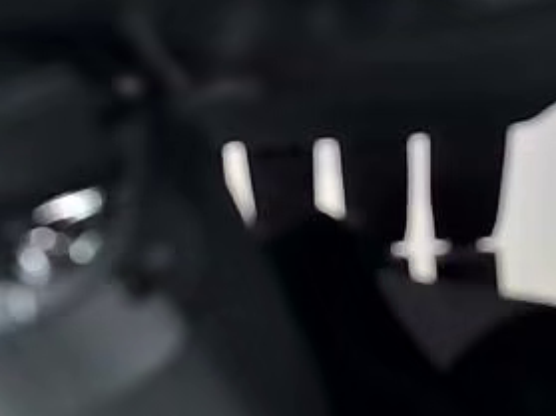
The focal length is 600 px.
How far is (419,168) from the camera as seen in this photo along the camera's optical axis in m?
0.132

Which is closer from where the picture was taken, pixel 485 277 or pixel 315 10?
pixel 315 10

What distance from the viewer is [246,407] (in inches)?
3.14

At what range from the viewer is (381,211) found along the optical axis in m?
0.139

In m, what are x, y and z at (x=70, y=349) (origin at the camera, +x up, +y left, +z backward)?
(-0.016, 0.022, -0.070)

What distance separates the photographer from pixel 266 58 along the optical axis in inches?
2.47

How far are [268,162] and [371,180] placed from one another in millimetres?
24

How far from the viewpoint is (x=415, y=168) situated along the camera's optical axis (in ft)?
0.433

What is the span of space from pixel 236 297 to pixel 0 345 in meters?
0.026

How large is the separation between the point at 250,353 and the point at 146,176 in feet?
0.088

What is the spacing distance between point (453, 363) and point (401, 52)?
7.1cm

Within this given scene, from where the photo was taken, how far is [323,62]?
6.2 cm

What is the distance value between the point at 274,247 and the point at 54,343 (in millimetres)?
60

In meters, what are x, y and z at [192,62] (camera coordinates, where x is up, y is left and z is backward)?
(0.015, 0.008, -0.064)

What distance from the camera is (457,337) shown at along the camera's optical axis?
4.59 inches

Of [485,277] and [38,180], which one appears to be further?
[485,277]

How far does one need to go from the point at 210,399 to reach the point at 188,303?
0.58 inches

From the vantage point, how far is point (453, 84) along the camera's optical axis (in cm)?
6.4

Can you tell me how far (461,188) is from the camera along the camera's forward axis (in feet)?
0.437

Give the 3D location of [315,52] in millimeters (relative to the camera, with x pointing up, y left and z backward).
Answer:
(16, -4, -61)
